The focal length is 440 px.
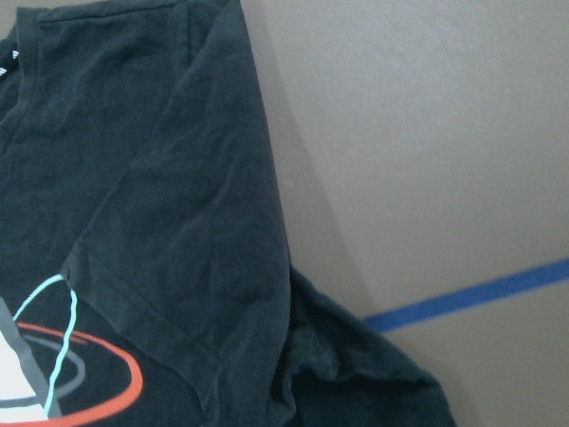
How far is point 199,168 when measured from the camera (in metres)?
0.27

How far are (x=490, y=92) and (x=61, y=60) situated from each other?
287 mm

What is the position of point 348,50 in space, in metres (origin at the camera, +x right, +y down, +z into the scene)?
(0.038, -0.096, 0.259)

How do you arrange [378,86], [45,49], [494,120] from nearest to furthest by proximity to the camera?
[494,120], [378,86], [45,49]

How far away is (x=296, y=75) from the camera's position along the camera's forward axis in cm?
26.6

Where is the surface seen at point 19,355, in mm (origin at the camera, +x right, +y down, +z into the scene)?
(-175, 93, 287)

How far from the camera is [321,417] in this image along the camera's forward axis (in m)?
0.22

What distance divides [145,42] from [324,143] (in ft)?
0.48

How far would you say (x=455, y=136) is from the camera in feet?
0.76

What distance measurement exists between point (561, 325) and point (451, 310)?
0.158ft

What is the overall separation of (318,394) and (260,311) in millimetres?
51

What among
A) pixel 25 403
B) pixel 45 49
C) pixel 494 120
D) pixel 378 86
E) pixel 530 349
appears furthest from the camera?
pixel 45 49

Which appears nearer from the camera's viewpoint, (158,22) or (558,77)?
(558,77)

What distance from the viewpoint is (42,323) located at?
0.28 m

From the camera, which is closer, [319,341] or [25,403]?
[319,341]

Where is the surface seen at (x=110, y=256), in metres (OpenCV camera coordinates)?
(-0.110, 0.027, 0.276)

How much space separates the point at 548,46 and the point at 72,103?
0.30 metres

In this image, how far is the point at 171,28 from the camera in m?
0.29

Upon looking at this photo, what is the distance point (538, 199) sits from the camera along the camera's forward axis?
0.710 feet

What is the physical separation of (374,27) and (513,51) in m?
0.08

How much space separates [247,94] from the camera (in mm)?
264

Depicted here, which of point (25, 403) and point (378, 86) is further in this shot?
point (25, 403)

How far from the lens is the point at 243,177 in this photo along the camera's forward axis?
0.25m
